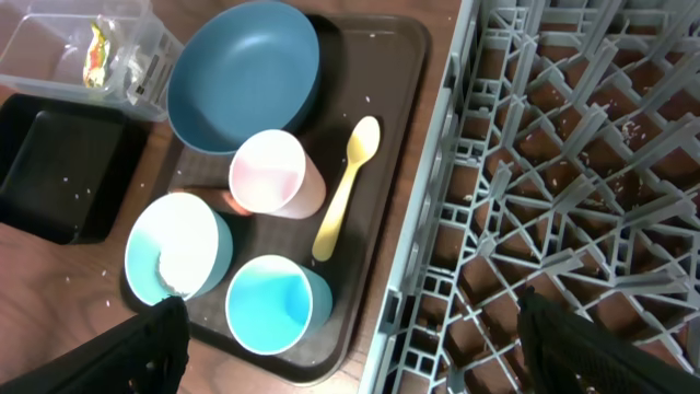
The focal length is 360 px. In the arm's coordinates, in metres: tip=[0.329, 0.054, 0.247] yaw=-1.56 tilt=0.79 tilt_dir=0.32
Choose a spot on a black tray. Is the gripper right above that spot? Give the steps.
Black tray: pixel (373, 45)
Spot straight below the gripper: (427, 314)
Offset right in the image ≈ -0.044 m
Offset up in the image ≈ 0.303 m
Image right, in the arm's axes = (cos(yaw), sin(yaw)) = (cos(-1.56), sin(-1.56)) = (0.011, -1.000)
Image up, in the arm's axes = (-sin(yaw), cos(yaw)) = (1.000, 0.011)
Move = offset right · image right + offset up · image up = -0.044 · (0.011, -1.000) + 0.303 · (1.000, 0.011) = (0.303, 0.047) m
Goal = tip + move = (0.329, 0.054) + (0.303, 0.047) = (0.632, 0.101) m
Distance to move = √(0.303² + 0.047²) = 0.307 m
Lined up (within 0.02 m)? 0.307 ≥ 0.02, so no
